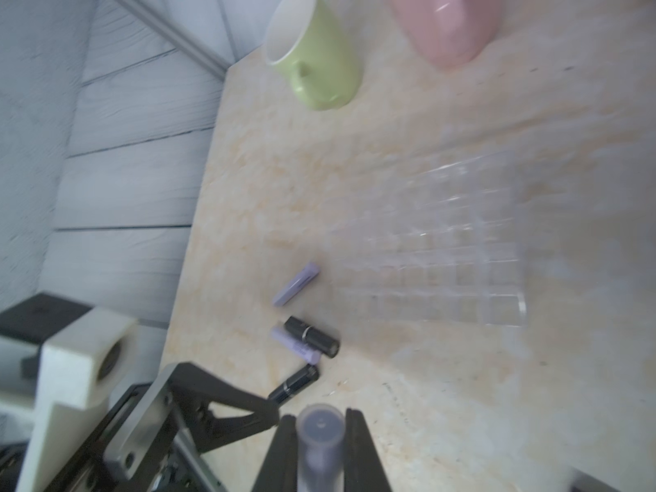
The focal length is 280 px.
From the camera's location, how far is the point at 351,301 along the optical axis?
11.73 inches

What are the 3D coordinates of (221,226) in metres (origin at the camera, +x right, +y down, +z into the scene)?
(-0.200, -0.033, 0.508)

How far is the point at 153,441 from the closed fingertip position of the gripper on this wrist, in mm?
122

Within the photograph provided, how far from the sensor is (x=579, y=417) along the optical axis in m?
0.177

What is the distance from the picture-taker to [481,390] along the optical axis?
0.690 feet

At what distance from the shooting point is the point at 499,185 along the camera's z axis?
0.233 m

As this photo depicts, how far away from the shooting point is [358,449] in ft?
0.234

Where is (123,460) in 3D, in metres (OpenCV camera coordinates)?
(-0.101, 0.099, 0.125)

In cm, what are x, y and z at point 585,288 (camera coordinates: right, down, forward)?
(16.9, 2.6, 18.9)

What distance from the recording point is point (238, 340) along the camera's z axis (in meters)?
0.409

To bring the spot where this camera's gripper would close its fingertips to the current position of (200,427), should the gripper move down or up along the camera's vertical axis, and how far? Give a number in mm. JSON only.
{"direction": "down", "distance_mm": 60}

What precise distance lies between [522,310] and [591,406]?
0.062m

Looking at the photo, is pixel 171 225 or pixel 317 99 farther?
pixel 171 225

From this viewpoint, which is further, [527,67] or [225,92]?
[225,92]

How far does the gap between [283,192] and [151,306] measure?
42.5 centimetres

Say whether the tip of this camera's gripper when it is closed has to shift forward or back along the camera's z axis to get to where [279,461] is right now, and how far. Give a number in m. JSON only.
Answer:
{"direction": "back", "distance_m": 0.025}

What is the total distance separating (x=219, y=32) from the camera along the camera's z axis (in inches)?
22.38

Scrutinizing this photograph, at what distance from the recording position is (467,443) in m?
0.208

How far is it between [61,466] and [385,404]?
0.228m

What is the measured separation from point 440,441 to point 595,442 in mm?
95

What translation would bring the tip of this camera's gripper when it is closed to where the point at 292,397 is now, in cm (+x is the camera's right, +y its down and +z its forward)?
(-3.8, 10.8, 21.8)

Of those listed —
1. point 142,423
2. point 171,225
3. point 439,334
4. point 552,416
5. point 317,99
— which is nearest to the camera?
point 142,423

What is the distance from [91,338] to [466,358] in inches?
9.49

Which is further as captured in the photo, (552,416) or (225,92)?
(225,92)

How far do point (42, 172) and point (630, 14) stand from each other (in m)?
0.751

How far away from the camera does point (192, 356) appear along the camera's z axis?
1.589ft

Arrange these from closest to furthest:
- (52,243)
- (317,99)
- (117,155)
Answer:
(317,99) < (52,243) < (117,155)
